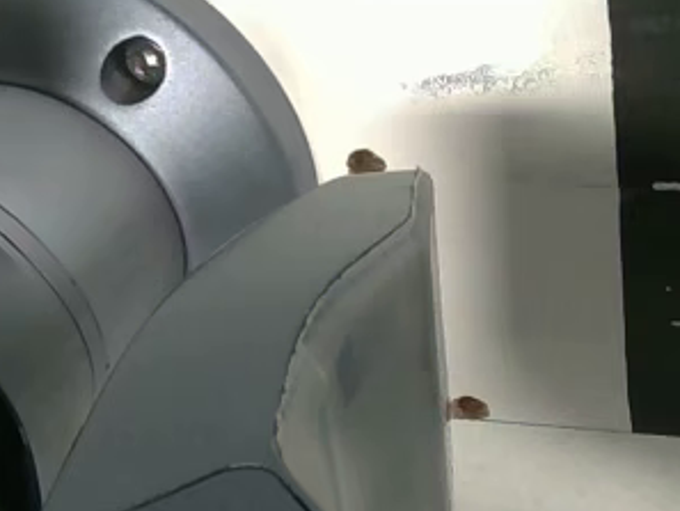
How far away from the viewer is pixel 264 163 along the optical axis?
18.5 cm

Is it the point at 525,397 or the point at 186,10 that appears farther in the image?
the point at 525,397

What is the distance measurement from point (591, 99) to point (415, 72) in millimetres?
34

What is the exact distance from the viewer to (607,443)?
21.4 cm

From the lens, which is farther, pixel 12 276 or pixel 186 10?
pixel 186 10

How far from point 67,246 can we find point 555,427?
0.123 metres

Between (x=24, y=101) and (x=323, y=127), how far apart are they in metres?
0.058

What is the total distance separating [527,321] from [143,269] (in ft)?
0.278

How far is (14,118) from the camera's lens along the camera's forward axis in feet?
0.559

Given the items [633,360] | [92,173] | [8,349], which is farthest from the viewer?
[633,360]

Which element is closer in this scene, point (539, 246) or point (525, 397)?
point (539, 246)

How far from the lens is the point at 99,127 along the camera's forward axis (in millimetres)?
177

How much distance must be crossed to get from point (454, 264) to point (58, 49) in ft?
0.301

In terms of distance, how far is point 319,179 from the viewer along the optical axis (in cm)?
19.6

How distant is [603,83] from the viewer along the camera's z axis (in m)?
0.162

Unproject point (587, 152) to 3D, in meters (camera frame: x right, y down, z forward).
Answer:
(0.048, -0.020, 0.171)

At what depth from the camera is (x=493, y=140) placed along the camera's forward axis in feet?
0.580

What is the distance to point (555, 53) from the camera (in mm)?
162

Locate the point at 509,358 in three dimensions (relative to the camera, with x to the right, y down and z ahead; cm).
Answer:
(4.0, 2.4, 20.8)

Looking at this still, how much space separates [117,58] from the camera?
0.577 feet

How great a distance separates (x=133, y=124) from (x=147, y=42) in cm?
1.6

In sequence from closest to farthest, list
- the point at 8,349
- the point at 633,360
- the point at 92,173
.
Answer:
the point at 8,349 → the point at 92,173 → the point at 633,360

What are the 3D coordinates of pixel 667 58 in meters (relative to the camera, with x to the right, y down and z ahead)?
(0.059, -0.035, 0.155)
